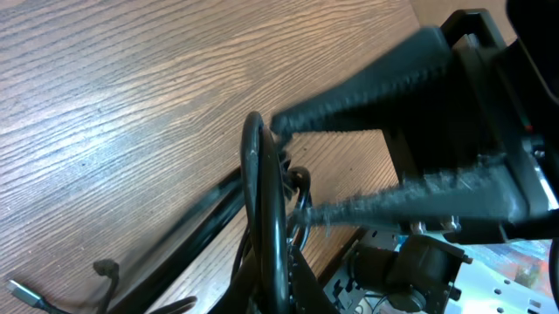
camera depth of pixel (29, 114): 26.6 cm
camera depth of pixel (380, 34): 60.3 cm
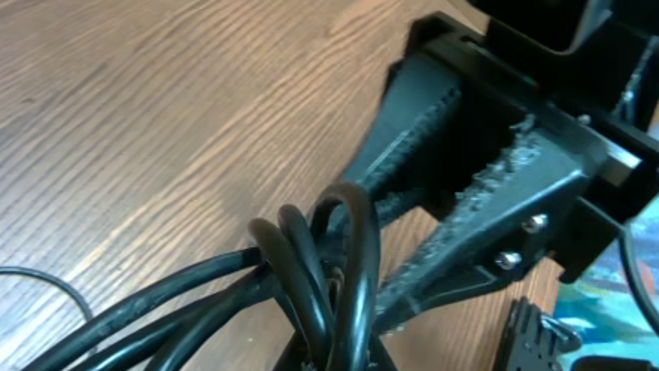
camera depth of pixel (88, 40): 45.3 cm
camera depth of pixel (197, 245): 41.4 cm
